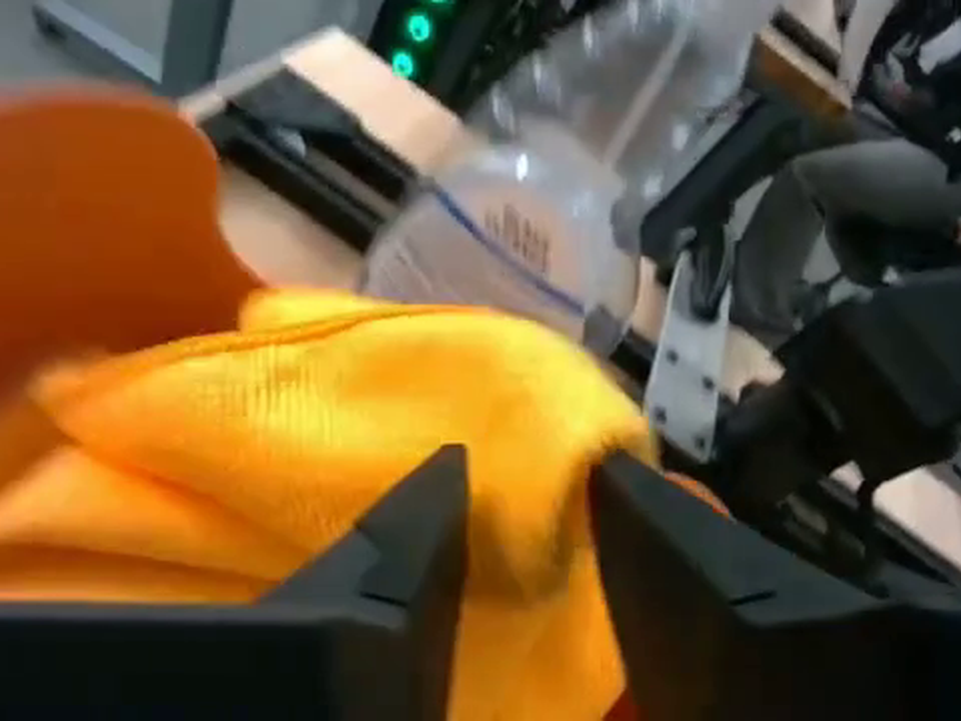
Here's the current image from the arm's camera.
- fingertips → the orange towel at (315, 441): 0.06 meters
